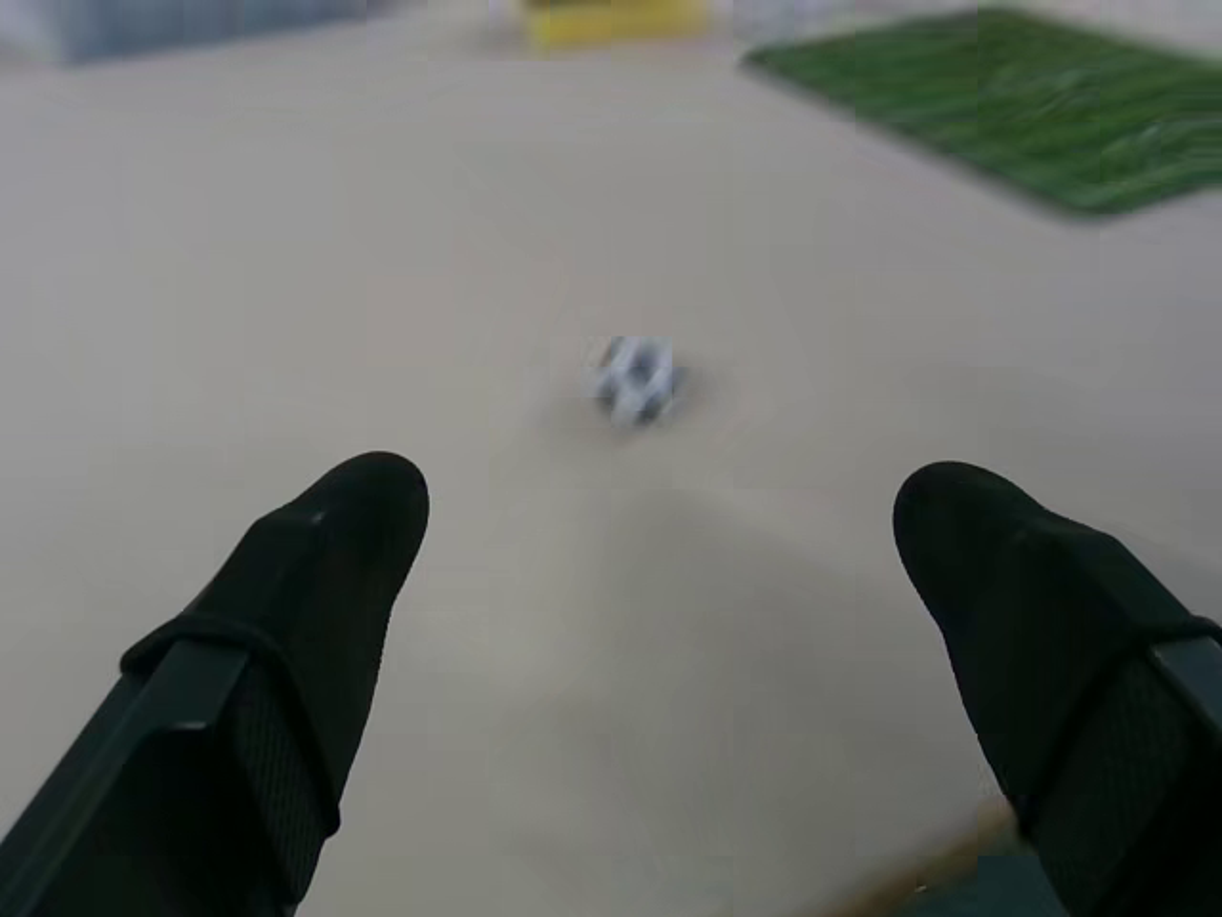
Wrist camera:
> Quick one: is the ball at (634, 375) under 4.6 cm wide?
yes
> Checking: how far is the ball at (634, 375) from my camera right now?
20 cm
